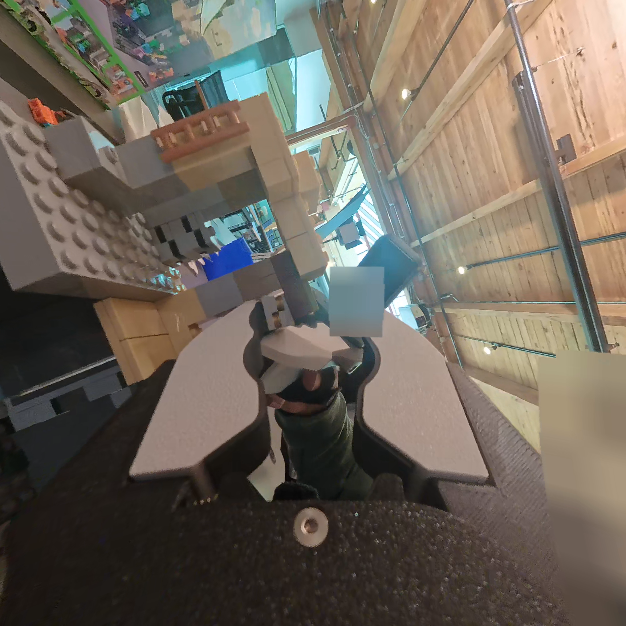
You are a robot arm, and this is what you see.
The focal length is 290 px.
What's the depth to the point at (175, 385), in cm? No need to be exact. 8 cm.
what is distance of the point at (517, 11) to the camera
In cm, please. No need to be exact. 226 cm.
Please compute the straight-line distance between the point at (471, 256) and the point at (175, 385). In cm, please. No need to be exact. 479 cm.
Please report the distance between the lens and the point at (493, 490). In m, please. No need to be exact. 0.06 m.
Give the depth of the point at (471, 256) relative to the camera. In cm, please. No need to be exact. 420 cm.
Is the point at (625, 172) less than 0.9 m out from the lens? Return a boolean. False
